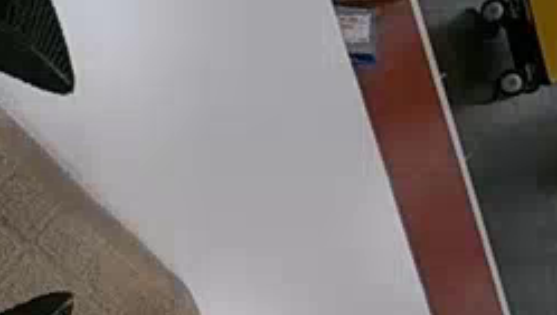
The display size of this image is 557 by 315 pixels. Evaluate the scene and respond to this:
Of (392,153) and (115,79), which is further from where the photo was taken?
(392,153)

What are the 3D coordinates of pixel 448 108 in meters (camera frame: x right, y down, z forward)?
(0.993, -0.285, 2.917)

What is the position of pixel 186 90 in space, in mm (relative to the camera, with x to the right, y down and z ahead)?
(-61, -44, 321)

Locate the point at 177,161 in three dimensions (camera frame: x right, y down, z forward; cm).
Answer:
(-6.3, 0.3, 30.2)

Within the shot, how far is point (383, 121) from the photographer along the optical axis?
227.2 centimetres

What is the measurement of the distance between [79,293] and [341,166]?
0.266 meters

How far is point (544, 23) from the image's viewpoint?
349.0cm

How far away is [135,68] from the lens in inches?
11.58

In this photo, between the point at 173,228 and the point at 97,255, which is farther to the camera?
the point at 173,228

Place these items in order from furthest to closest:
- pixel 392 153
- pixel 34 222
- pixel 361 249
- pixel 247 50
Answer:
1. pixel 392 153
2. pixel 361 249
3. pixel 247 50
4. pixel 34 222

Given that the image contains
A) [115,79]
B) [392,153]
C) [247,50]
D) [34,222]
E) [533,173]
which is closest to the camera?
[34,222]

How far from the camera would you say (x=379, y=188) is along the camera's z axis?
1.573 feet

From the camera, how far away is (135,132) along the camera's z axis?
0.283 meters

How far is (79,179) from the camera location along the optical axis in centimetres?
25.0

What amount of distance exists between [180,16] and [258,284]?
0.190 metres

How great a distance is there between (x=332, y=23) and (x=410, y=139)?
206.1 centimetres

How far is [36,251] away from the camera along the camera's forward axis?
0.729 feet

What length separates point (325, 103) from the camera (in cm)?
44.1

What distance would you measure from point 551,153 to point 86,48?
5112 mm

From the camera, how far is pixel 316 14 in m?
0.463

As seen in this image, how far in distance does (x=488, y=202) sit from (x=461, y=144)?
1.489 ft

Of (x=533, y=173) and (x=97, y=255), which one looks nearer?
(x=97, y=255)

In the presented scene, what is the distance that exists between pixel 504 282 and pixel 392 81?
1.534 m
